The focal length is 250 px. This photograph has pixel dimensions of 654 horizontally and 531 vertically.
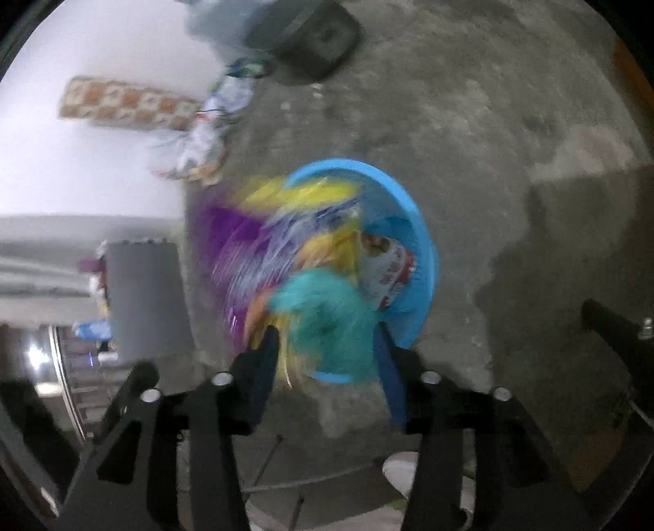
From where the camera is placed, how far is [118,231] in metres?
0.948

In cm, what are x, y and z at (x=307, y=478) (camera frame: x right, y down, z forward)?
(-5.2, 66.9, 60.3)

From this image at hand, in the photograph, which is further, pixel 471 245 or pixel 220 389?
pixel 471 245

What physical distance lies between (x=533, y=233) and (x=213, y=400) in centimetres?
42.6

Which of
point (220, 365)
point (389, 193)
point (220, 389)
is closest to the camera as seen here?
point (220, 389)

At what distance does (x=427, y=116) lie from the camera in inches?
14.72

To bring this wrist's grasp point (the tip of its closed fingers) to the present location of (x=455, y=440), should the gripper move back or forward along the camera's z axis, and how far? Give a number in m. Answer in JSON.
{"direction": "back", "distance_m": 0.081}

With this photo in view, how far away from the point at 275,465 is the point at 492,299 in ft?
2.895

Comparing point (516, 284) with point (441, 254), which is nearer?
point (516, 284)

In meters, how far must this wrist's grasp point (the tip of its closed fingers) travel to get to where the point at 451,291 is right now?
0.322

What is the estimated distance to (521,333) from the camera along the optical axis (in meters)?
0.298

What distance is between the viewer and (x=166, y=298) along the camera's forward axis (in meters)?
1.032

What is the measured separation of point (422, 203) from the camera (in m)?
0.399

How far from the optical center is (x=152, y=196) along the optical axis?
3.286 ft

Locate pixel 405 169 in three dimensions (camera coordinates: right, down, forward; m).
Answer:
(0.147, -0.182, 0.414)

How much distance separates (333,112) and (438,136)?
26.9cm

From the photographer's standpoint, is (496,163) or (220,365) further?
(220,365)

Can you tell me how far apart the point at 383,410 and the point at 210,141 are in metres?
1.016

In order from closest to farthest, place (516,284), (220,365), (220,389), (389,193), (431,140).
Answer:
(220,389) → (389,193) → (516,284) → (431,140) → (220,365)

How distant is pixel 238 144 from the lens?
2.556 ft

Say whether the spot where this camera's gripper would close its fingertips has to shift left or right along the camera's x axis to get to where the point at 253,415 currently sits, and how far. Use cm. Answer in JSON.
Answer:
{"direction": "left", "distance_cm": 2.3}

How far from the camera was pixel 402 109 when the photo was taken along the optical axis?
1.329 feet

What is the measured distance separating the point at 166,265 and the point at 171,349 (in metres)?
0.418

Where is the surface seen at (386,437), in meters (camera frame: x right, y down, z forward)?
(0.137, 0.367, 0.450)

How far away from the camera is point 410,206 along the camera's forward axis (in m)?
0.194

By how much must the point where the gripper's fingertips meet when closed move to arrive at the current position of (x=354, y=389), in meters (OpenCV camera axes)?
(0.066, 0.223, 0.371)

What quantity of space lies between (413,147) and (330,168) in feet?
0.822
